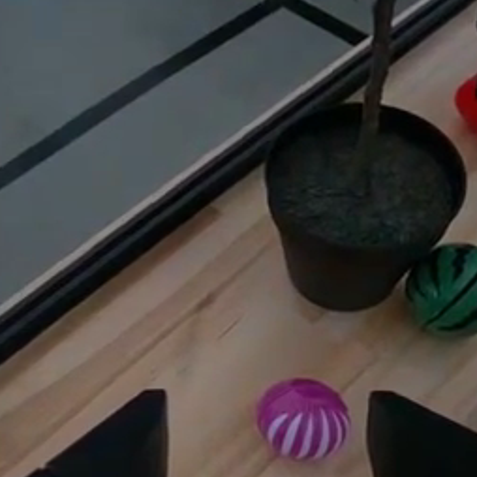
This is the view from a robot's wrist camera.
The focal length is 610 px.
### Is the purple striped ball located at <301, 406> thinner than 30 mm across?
No

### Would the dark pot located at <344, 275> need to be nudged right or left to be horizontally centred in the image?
Left

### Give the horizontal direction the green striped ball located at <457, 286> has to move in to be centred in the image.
Left

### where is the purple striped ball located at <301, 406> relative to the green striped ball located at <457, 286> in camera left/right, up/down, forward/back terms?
100 mm to the left; 70 mm down; 25 mm back

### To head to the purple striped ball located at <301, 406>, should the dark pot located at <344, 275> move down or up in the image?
Down

